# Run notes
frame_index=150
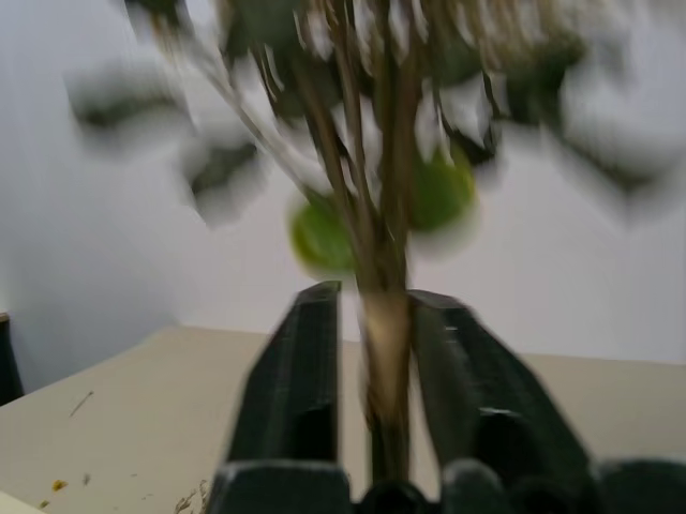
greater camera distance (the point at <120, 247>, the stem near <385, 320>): The point at <120, 247>.
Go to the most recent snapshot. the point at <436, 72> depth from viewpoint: 0.09 m.
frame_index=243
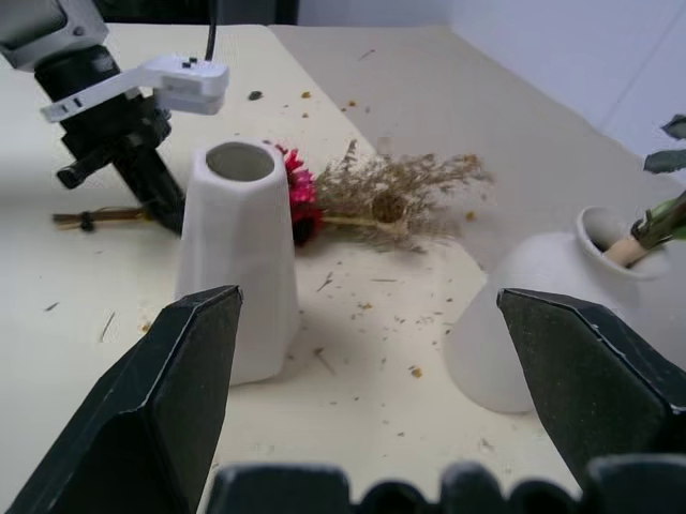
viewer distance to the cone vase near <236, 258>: 0.19 m.
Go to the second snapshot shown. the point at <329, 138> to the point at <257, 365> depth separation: 0.24 m.
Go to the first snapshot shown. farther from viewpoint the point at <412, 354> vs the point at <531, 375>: The point at <412, 354>.
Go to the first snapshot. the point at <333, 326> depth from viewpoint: 0.08 m.
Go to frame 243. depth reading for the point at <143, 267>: 0.31 m.
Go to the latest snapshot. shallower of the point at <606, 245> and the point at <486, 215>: The point at <606, 245>.
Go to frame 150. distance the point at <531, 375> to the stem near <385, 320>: 0.04 m.
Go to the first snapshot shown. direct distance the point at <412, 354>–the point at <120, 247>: 0.85 m.
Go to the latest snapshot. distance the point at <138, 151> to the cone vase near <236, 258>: 0.15 m.
